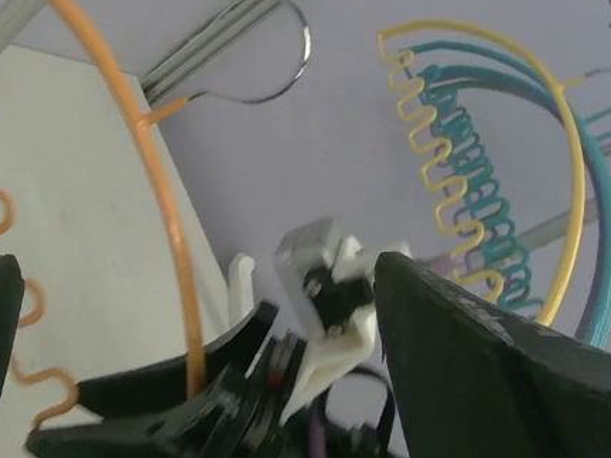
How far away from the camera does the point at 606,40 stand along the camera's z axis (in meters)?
0.72

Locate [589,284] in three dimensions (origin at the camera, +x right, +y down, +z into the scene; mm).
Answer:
(303, 59, 727)

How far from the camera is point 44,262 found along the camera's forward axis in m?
0.60

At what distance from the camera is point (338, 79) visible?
0.84 metres

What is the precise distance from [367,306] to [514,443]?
0.497 feet

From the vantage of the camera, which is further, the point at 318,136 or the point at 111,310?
the point at 318,136

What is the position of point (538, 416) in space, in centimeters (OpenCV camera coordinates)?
(2.8, 2.3, 8.3)

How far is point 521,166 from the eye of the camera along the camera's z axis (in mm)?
759

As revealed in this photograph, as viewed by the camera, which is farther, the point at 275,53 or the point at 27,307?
the point at 275,53

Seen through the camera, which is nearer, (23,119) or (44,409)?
(44,409)

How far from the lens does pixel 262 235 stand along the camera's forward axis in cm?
89.8

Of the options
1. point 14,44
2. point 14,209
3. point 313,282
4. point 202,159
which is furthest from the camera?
point 202,159

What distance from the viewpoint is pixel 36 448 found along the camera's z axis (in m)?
0.28

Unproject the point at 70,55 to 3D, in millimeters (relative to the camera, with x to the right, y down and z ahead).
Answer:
(-320, -236, 782)

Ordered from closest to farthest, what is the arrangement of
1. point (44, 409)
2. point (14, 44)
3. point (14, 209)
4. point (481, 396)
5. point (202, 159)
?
point (481, 396)
point (44, 409)
point (14, 209)
point (14, 44)
point (202, 159)

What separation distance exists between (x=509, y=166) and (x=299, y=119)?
0.918ft

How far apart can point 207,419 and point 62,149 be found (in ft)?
1.80

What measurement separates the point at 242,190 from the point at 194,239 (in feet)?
0.36

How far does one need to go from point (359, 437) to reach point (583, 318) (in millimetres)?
262

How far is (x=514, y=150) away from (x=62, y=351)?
1.822ft

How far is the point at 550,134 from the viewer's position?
74.6cm

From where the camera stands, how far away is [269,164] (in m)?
0.89

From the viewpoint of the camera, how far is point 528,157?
75.6 centimetres
